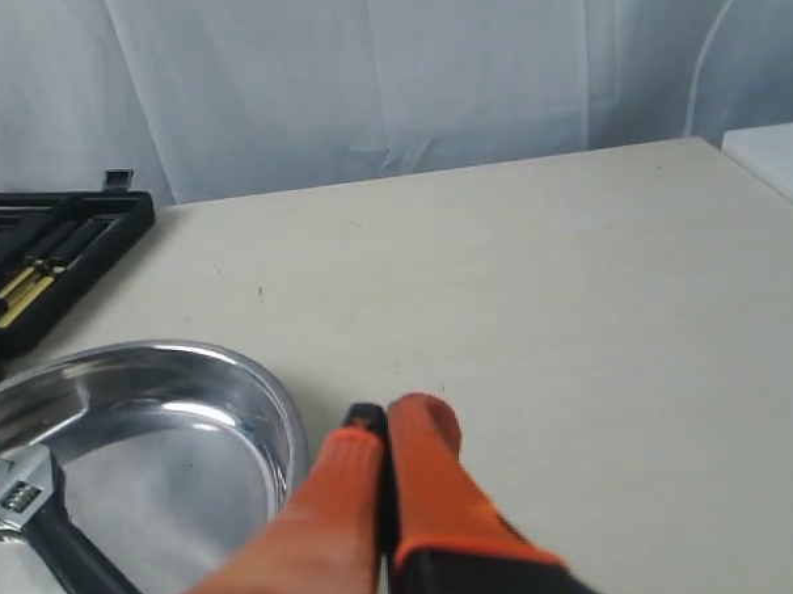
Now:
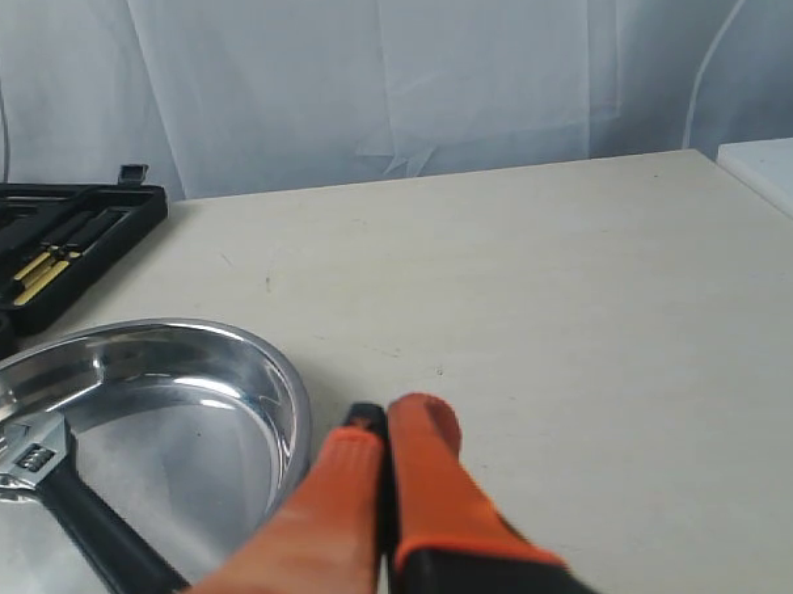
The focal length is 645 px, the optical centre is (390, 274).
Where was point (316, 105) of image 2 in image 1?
[305, 102]
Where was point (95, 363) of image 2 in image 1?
[78, 391]
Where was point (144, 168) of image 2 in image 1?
[129, 173]
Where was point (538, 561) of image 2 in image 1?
on the gripper
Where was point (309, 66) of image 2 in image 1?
[297, 61]
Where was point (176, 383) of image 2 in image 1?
[165, 409]
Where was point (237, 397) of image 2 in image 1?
[230, 424]
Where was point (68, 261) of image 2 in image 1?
[53, 276]
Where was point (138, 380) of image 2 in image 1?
[125, 407]
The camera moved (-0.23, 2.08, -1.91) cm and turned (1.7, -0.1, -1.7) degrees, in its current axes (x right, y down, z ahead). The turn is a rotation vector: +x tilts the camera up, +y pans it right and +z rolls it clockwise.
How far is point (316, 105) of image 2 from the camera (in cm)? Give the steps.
Match in image 1: (305, 102)
Lens distortion: small
With the camera's turn undone = (305, 102) rotated by (-1.7, 0.1, 1.7) degrees = (312, 120)
Parallax in y = 120 − 105 = 15 px
Pixels from centre = 120 − 274 = -154 px
Depth = (focal length × move down − pixels from centre × move ahead) / parallax = (645 × 2.08 − (-154) × (-1.91)) / 15 = (1341.6 − 294.14) / 15 = 1047.46 / 15 = 69.8 cm
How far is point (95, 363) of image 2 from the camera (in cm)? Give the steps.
Match in image 1: (78, 391)
Lens distortion: small
With the camera's turn undone = (78, 391) rotated by (-1.7, 0.1, 1.7) degrees = (74, 401)
Parallax in y = 401 − 363 = 38 px
Pixels from centre = 401 − 274 = 127 px
Depth = (focal length × move down − pixels from centre × move ahead) / parallax = (645 × 2.08 − 127 × (-1.91)) / 38 = (1341.6 − (-242.57)) / 38 = 1584.17 / 38 = 41.7 cm
